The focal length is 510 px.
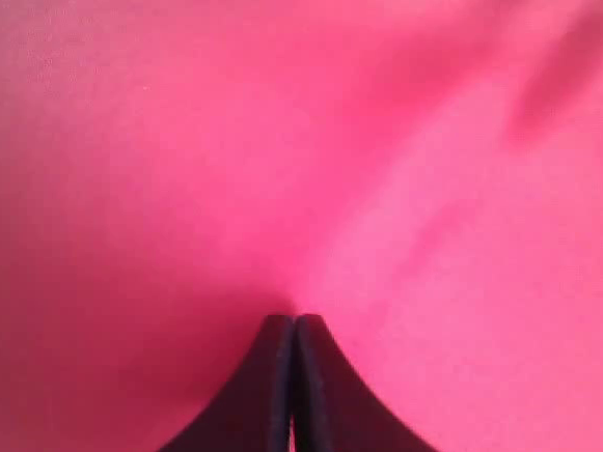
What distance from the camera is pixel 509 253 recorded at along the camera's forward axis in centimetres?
13.4

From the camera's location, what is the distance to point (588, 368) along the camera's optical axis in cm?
13.0

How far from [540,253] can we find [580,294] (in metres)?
0.014

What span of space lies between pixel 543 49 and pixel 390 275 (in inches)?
3.11

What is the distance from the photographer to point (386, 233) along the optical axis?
0.429ft

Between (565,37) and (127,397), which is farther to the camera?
(565,37)

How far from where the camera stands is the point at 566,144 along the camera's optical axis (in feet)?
0.465

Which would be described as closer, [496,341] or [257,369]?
[257,369]

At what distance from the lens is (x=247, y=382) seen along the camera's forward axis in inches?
3.42

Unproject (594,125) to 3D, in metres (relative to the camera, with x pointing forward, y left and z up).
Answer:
(0.144, -0.081, 0.028)

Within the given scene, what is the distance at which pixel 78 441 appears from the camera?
4.46 inches

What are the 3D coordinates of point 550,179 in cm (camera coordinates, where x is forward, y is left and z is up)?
(13.9, -6.7, 1.2)

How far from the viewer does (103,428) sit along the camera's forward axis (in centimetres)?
11.4

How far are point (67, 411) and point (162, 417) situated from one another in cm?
2.1

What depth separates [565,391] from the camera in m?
0.128

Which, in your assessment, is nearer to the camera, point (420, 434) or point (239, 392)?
point (239, 392)
